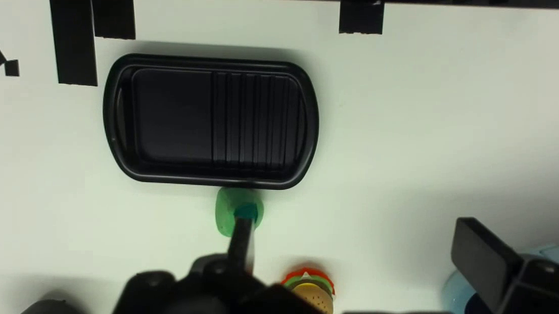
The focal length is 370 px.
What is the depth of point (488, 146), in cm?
46.0
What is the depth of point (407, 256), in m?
0.510
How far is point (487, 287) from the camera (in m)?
0.133
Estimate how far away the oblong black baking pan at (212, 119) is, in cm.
44.8
